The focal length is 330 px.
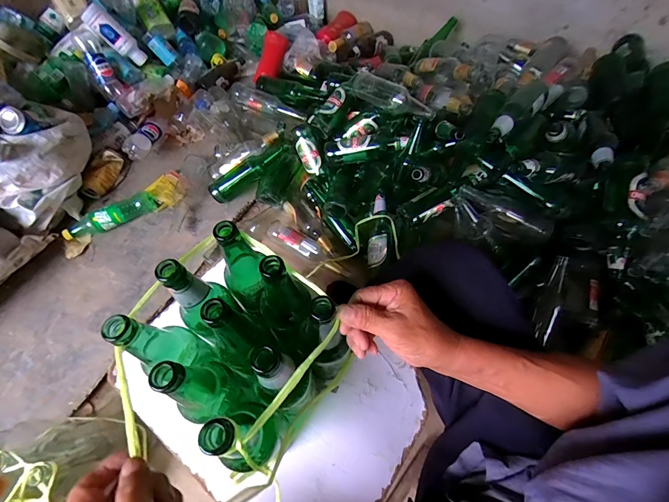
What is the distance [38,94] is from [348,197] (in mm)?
977

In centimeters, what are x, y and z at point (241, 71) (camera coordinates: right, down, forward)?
(-34.5, -66.6, 121.6)

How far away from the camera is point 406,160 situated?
0.868 m

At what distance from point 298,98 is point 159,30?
54.8 cm

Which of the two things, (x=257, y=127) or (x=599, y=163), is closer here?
(x=599, y=163)

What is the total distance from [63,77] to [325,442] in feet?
3.974

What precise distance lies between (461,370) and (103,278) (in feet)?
2.980

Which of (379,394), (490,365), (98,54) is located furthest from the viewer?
(98,54)

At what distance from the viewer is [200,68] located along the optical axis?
45.46 inches

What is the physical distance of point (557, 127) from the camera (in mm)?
685

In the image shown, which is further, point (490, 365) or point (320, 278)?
point (320, 278)

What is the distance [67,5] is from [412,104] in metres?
1.064

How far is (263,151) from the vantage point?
97.3 cm

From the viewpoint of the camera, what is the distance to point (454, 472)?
406 mm

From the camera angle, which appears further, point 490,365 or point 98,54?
point 98,54

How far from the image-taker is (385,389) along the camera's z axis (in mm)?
520

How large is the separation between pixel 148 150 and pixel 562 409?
1.130 metres

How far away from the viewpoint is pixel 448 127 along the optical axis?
2.540ft

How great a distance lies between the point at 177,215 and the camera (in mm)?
957

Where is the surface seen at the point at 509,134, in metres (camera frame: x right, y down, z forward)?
(0.394, -0.262, 0.737)

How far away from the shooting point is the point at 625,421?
0.902 ft

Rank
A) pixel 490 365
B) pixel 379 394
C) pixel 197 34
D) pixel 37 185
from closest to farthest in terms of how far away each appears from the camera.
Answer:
pixel 490 365, pixel 379 394, pixel 37 185, pixel 197 34

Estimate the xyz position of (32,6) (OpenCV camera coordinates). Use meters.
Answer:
(-0.960, -0.776, 1.039)
